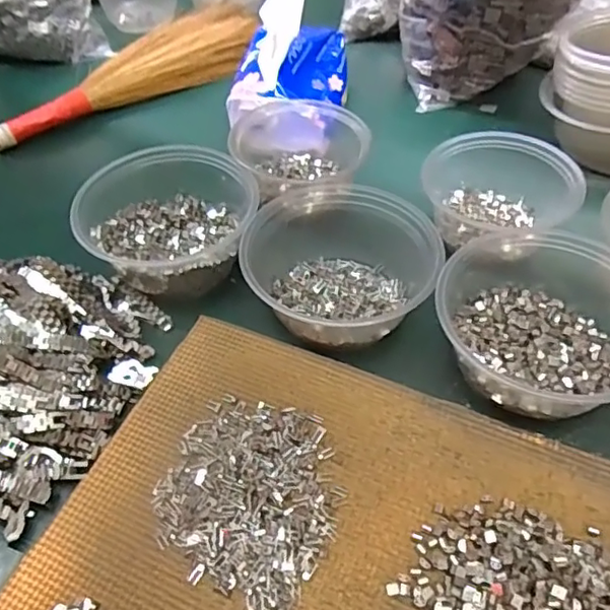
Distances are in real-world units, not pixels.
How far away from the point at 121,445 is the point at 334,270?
20.4cm

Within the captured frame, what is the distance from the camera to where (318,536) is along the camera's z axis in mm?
329

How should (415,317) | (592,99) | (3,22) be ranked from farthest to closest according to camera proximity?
(3,22) > (592,99) > (415,317)

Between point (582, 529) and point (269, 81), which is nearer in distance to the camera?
point (582, 529)

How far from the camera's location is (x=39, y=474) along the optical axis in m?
0.349

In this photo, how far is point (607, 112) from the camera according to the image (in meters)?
0.513

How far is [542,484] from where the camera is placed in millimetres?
353

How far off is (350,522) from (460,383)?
12.6cm

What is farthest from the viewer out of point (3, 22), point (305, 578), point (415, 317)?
point (3, 22)

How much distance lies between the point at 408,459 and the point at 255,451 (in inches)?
3.67

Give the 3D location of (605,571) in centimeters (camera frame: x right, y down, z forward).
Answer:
(15.5, 13.8, 31.2)

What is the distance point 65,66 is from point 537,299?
57.9cm

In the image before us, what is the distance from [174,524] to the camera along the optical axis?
1.086ft

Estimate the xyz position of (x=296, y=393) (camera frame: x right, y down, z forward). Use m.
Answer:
(-0.005, 0.058, 0.393)

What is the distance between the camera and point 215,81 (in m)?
0.673

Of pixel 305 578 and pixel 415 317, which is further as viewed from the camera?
pixel 415 317

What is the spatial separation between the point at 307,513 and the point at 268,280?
0.178 metres

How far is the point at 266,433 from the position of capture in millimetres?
367

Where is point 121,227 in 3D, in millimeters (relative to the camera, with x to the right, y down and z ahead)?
(-147, -61, 476)

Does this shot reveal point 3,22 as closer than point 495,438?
No

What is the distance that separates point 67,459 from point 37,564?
6.3 cm

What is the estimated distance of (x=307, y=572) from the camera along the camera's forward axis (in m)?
0.317

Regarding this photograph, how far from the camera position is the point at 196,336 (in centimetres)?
42.5
